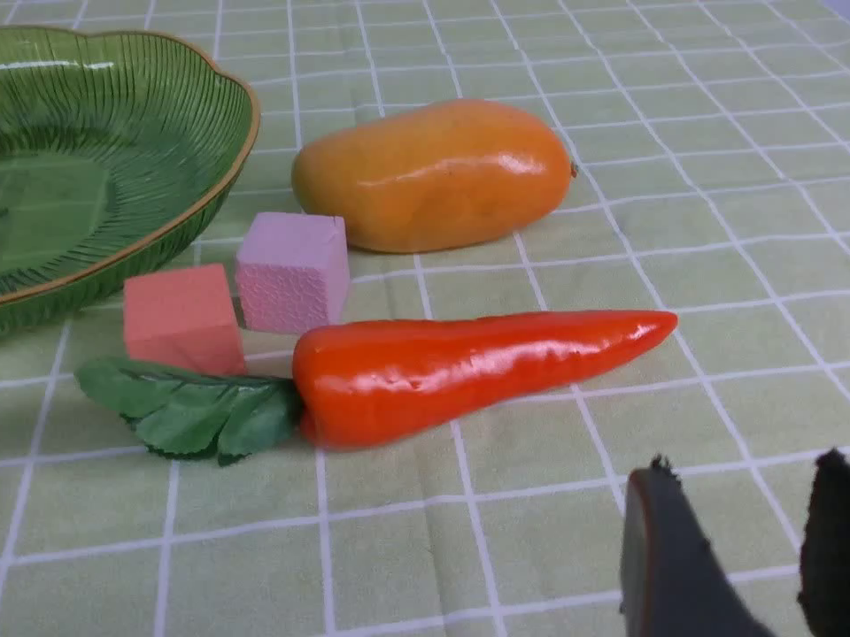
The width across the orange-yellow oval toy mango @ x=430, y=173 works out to 6.3 cm.
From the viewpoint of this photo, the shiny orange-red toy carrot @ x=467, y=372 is 27.6 cm away.
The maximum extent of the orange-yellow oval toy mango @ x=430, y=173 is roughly 12.0 cm.
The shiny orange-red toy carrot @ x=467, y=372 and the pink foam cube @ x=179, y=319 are 10.2 cm apart.
